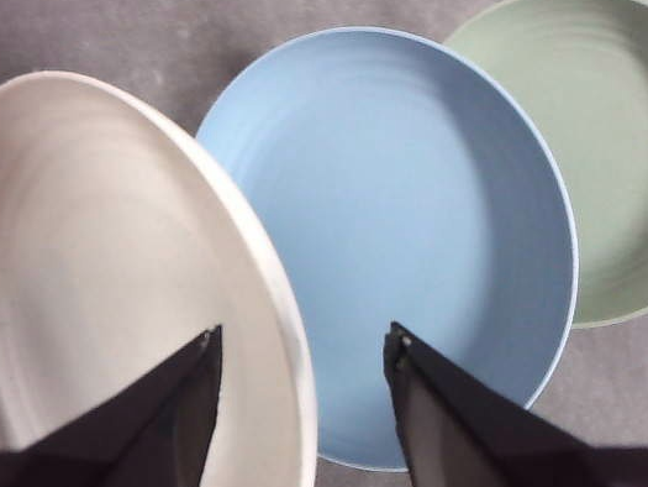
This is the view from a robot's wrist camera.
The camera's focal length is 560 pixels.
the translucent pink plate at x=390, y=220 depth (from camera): No translucent pink plate in this image
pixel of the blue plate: x=395, y=216
